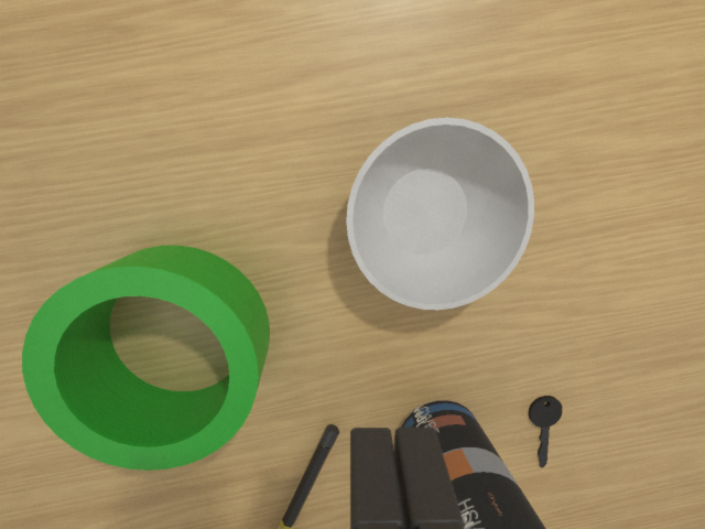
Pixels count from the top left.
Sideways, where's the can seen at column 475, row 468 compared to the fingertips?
right by 50mm
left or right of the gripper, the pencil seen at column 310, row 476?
left
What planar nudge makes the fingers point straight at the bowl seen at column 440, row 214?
right by 40mm; up by 35mm
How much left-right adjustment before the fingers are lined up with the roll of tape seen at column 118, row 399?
left by 133mm
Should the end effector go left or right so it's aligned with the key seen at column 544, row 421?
right
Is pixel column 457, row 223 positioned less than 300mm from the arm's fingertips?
yes
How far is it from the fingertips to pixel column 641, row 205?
224mm
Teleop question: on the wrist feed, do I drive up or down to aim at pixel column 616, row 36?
up
